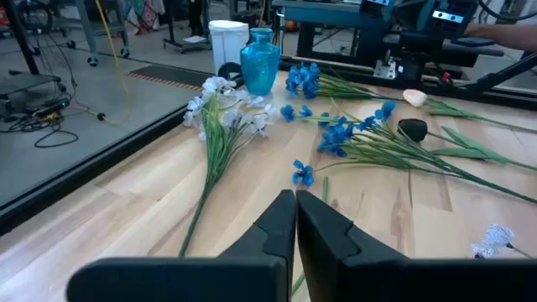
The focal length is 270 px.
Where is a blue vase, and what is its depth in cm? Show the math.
Pixel: (260, 54)
Edges: (241, 61), (278, 61)
Span in pixels = 278 − 241 = 37 px
Physical span ≈ 7.8 cm
Distance from the camera = focal length × physical span / span in pixels = 270 × 7.8 / 37 = 56.9 cm
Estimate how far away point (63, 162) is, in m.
1.760
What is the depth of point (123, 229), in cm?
26.2
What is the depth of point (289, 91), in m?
0.594
